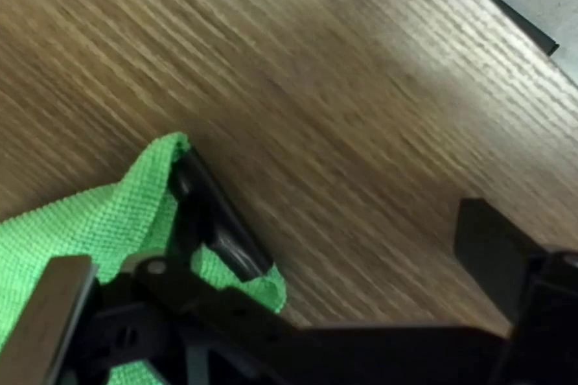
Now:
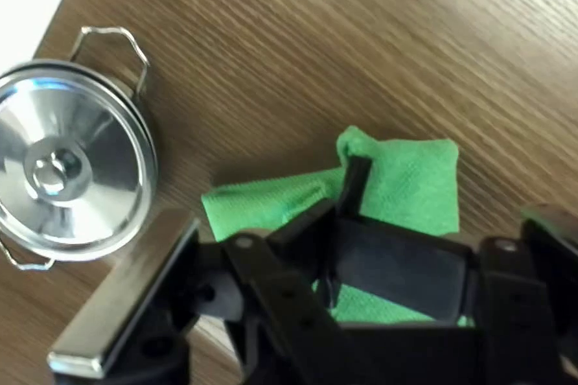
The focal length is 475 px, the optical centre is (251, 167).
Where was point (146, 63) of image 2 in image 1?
out of view
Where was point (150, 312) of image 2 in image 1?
on the gripper
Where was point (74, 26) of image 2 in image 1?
out of view
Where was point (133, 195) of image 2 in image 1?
out of view
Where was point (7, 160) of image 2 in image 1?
out of view
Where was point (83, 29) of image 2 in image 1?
out of view
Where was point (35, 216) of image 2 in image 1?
out of view
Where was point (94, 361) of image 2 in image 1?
on the gripper
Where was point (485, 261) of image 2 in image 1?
on the gripper
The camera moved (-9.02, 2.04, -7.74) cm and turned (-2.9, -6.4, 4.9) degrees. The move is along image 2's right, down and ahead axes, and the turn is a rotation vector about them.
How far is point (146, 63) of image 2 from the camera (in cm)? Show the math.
Same point in image 1: out of view, so can't triangulate
Depth by eye: about 24.7 cm
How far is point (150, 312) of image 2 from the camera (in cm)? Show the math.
Same point in image 1: it moves with the camera, so can't triangulate
Depth by eye: about 9.6 cm
